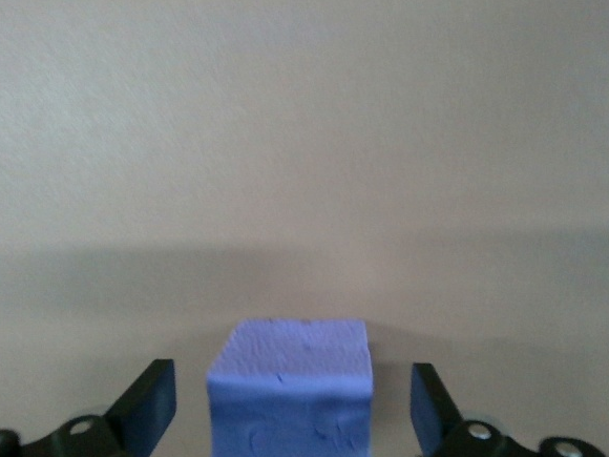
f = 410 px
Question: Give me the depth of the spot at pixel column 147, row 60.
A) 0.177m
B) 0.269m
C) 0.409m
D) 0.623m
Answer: A

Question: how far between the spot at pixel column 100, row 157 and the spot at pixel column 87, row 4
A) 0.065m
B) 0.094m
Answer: A

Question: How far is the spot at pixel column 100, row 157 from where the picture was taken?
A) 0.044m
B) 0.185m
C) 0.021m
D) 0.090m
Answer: B

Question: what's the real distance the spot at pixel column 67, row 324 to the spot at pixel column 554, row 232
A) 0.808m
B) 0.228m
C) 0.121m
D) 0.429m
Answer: B

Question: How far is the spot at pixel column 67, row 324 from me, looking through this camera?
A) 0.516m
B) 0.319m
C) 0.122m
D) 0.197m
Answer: D

